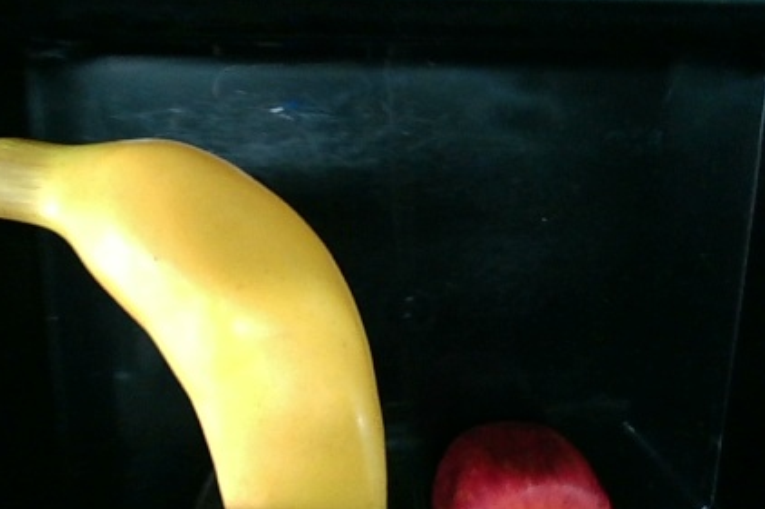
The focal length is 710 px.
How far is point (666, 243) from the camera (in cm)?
30.5
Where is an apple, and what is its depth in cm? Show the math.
Location: (522, 491)
Edge pixels: (432, 498), (608, 498)
Apparent size = 608 - 432 = 176 px
Actual size ≈ 7.1 cm
Distance from the camera = focal length · actual size / apparent size = 710 · 7.1 / 176 = 28.6 cm
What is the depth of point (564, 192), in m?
0.296
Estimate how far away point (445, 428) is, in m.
0.319
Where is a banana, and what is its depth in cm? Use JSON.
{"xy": [251, 390], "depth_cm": 12.8}
